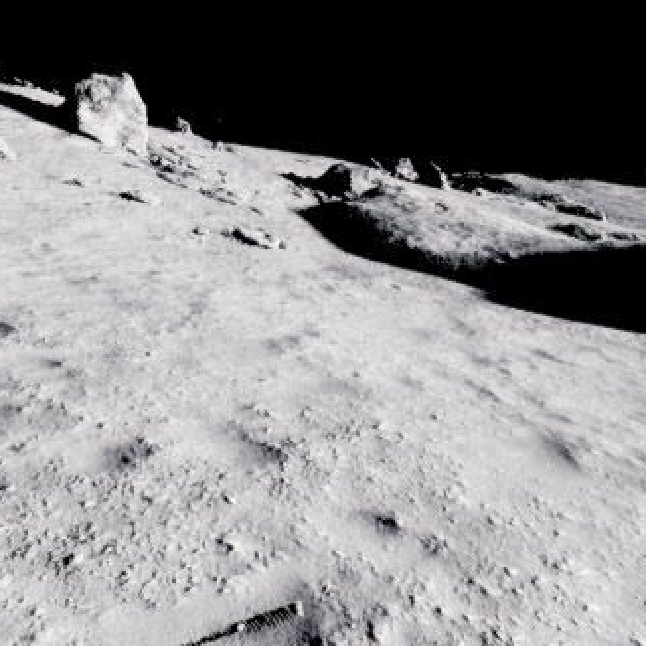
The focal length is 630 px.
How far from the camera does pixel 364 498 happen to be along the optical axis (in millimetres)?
4809

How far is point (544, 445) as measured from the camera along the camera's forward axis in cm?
650

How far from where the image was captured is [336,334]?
10.4 m

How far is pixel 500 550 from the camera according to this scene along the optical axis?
4.26 metres

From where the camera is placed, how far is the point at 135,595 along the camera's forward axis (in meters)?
3.49

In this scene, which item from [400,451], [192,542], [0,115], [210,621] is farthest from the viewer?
[0,115]

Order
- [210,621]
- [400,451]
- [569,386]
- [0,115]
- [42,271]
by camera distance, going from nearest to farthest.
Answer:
[210,621], [400,451], [569,386], [42,271], [0,115]

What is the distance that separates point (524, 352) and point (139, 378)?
7.98 metres

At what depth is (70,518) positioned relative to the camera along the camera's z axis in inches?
164

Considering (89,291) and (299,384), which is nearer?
(299,384)

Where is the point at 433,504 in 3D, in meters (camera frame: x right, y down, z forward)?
(0.88, 1.42, 4.83)

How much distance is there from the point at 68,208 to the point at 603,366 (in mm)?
13838

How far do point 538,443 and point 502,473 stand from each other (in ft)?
3.91

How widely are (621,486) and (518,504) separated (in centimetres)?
137

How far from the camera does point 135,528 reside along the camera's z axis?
13.5 ft

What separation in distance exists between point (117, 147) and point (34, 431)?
2552 centimetres

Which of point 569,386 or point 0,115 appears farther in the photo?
point 0,115

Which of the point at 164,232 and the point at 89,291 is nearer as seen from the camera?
the point at 89,291

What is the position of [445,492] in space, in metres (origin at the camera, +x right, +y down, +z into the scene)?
(1.02, 1.39, 5.05)

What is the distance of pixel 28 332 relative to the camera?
25.9ft

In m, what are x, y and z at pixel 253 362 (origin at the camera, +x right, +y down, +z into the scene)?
(-0.79, 0.50, 7.98)

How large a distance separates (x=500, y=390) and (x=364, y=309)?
17.2 feet

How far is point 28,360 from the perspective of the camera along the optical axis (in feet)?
22.8
